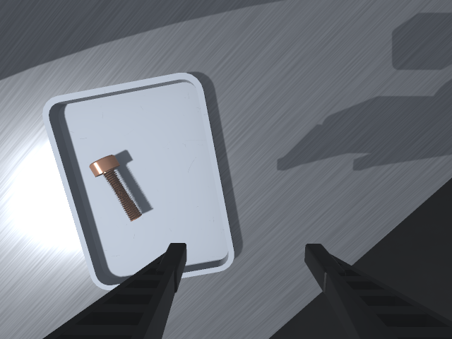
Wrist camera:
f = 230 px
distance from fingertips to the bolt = 15.0 cm.
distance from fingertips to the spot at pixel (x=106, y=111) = 18.1 cm.
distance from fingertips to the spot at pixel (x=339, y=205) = 15.6 cm.
